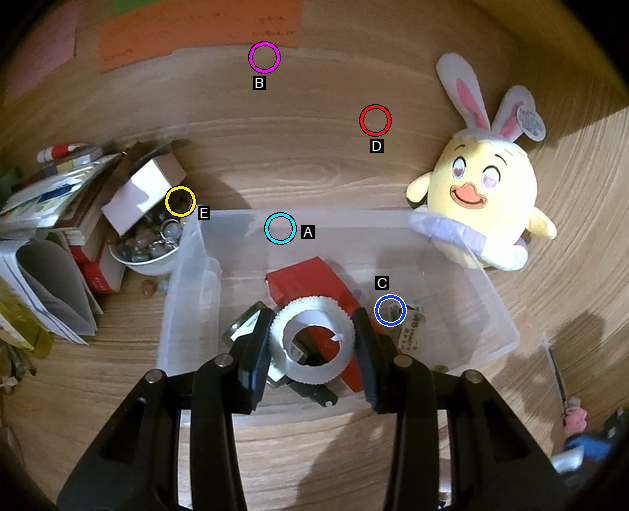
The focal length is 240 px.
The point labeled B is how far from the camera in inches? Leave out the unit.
6.7

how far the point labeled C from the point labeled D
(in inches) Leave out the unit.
8.4

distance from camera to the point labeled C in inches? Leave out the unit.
8.7

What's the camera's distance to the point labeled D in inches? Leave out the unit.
9.8

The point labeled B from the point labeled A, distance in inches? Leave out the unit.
6.7

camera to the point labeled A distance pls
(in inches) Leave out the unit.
8.3

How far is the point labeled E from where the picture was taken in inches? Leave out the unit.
8.6

